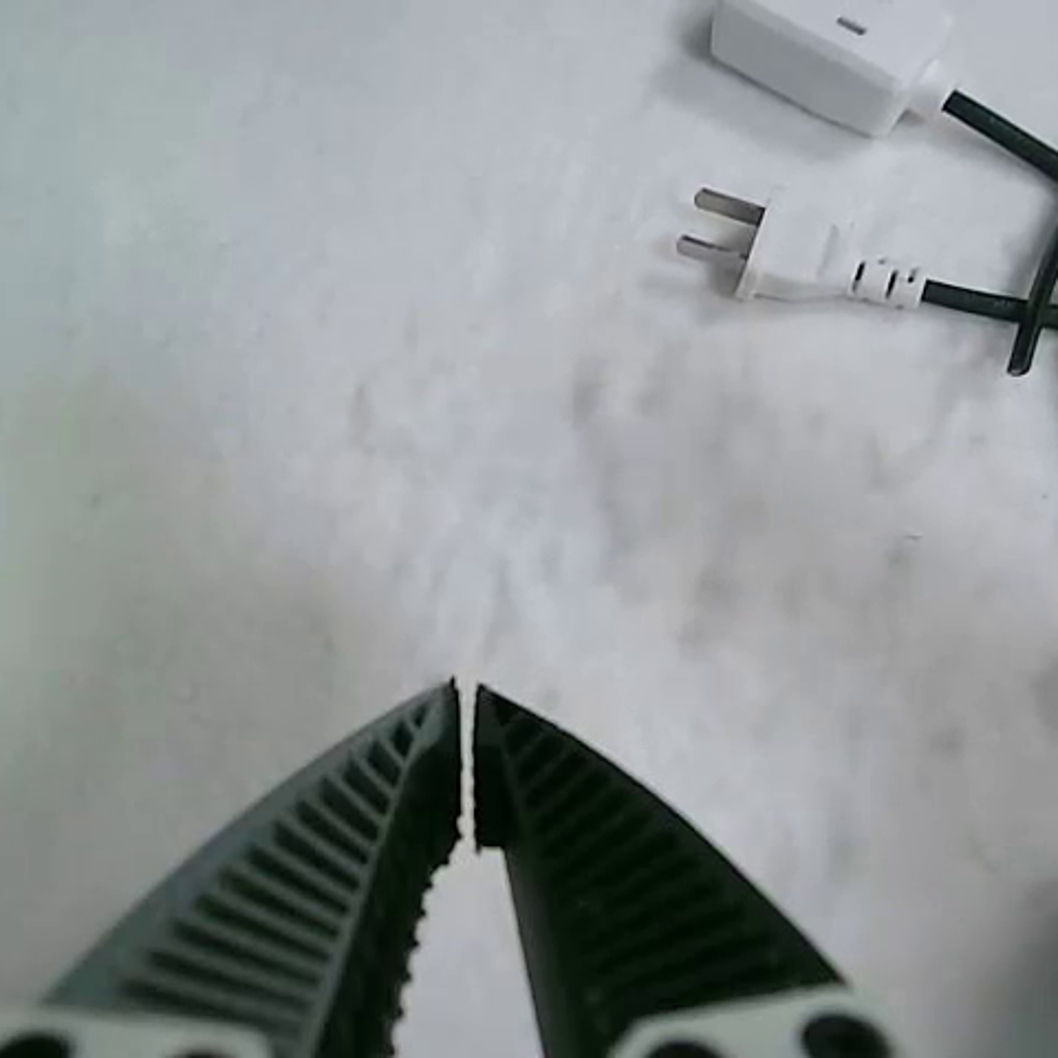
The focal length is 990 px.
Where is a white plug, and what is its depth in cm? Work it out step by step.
Location: (854, 60)
Edges: (732, 68), (944, 68)
Size in the image = 944 - 732 = 212 px
Physical size ≈ 4.6 cm
Distance from the camera = focal length · physical size / size in the image = 990 · 4.6 / 212 = 21.5 cm
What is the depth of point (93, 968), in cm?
8.1
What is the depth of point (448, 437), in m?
0.218
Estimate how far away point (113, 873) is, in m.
0.196
